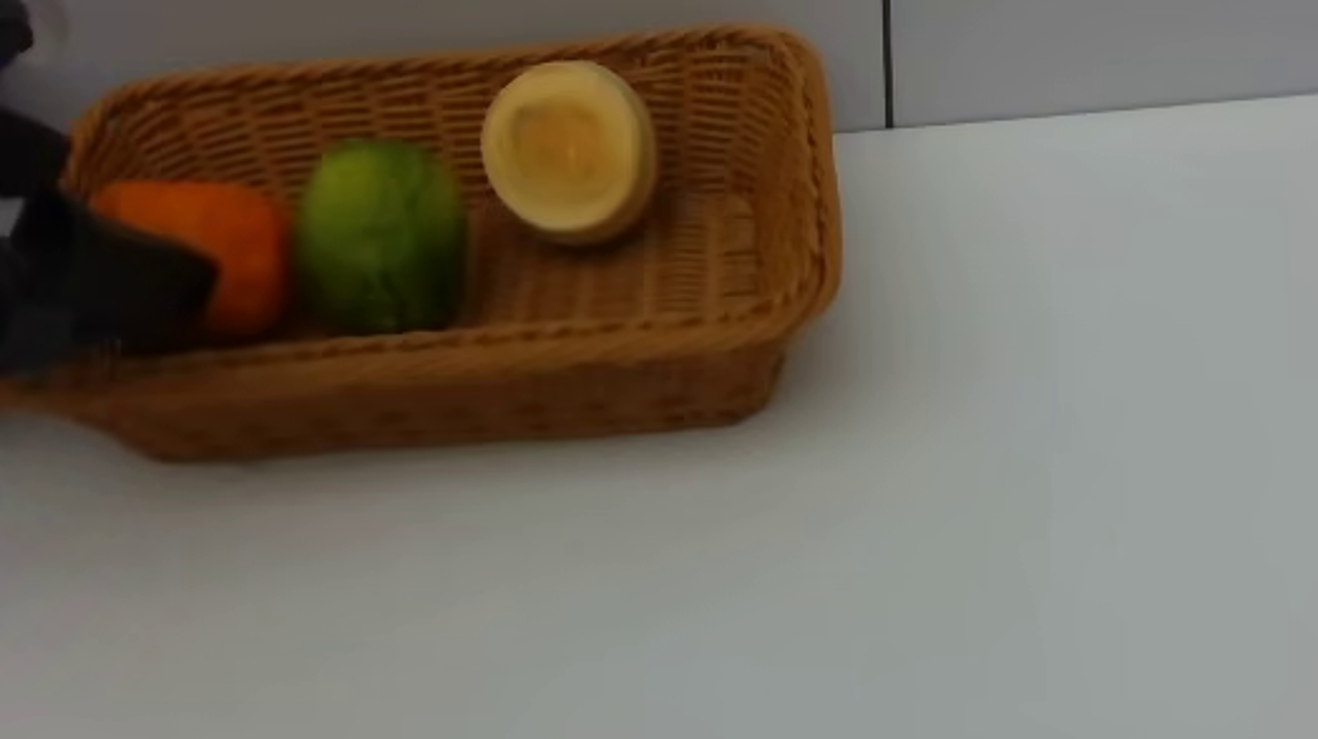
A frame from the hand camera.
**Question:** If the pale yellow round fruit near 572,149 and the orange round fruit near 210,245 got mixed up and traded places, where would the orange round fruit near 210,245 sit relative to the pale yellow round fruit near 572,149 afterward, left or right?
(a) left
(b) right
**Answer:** b

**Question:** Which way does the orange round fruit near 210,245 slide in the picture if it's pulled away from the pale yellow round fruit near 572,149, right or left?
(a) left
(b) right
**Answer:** a

